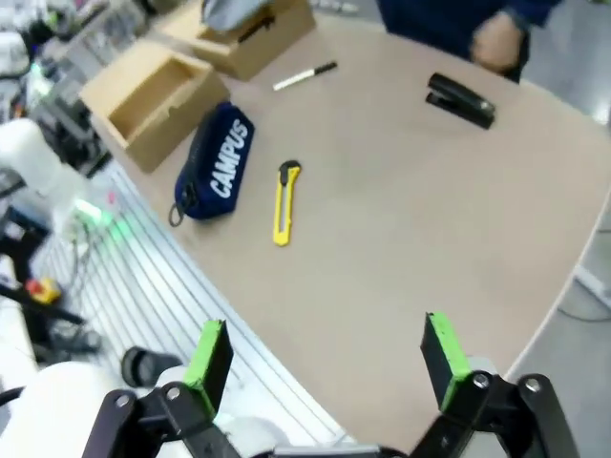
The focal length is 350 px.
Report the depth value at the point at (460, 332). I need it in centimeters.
The depth is 38.0cm.
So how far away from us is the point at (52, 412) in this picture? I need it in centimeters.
That's 19.6cm.
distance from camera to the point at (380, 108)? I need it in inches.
Maybe 22.0in.
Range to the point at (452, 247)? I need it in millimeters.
Somewhere near 425mm.
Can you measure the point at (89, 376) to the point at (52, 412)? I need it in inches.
It's about 2.0in.
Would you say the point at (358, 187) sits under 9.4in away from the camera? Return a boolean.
false
